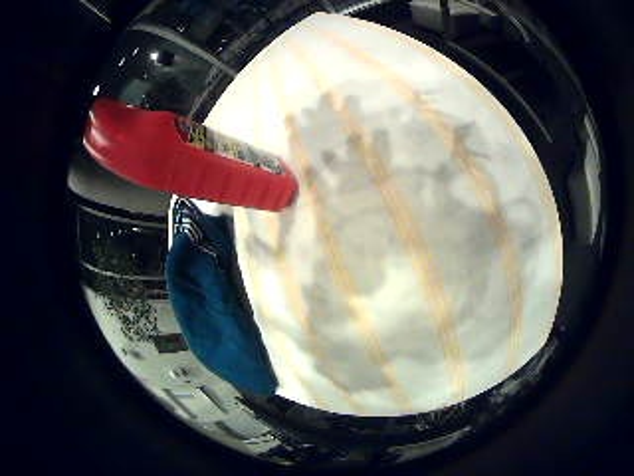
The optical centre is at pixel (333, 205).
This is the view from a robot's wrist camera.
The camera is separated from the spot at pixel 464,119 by 3.7 in.
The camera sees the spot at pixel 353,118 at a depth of 5.6 in.
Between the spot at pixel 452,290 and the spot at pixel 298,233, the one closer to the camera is the spot at pixel 452,290.
